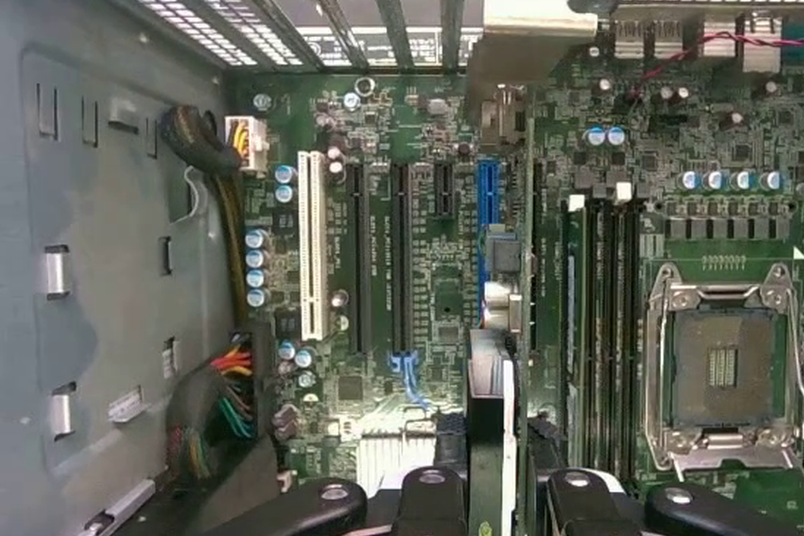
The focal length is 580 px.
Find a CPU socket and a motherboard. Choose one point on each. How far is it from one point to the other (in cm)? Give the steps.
CPU socket: pixel (724, 378), depth ≈ 28.3 cm
Motherboard: pixel (678, 233), depth ≈ 27.3 cm
Difference in the image plane ≈ 7.6 cm
Depth difference = 28.3 − 27.3 = 1.0 cm
Straight-line distance = √(difference in the image plane² + depth difference²) = √(7.6² + 1.0²) = 7.7 cm
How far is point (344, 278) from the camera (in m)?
0.273
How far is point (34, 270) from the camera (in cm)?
14.6
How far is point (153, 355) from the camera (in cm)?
20.5
